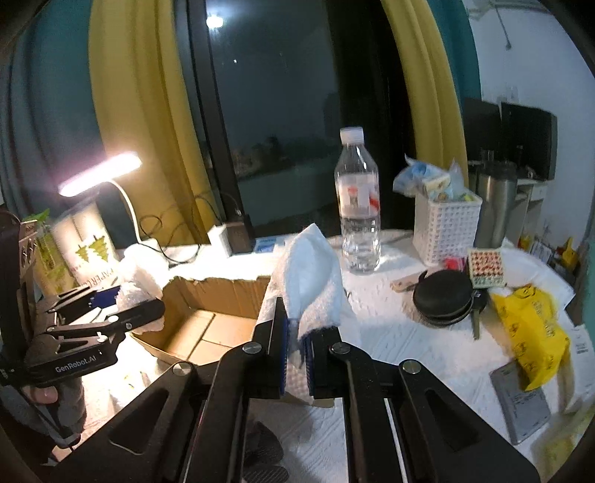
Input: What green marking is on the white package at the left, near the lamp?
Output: It has green shapes that look like trees.
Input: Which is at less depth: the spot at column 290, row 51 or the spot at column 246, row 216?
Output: That would be the spot at column 246, row 216.
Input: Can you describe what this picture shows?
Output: Black gripper jaws hold a white cloth over a cluttered table by a dark window, with a lit lamp, a cardboard box, a clear bottle and a white basket among the items.
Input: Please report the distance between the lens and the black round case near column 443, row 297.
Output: I'd say 23.1 cm.
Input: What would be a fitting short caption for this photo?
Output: Gripper at a cluttered desk
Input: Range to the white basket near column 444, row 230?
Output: 30.3 cm.
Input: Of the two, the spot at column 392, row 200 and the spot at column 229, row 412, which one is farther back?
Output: I'd go with the spot at column 392, row 200.
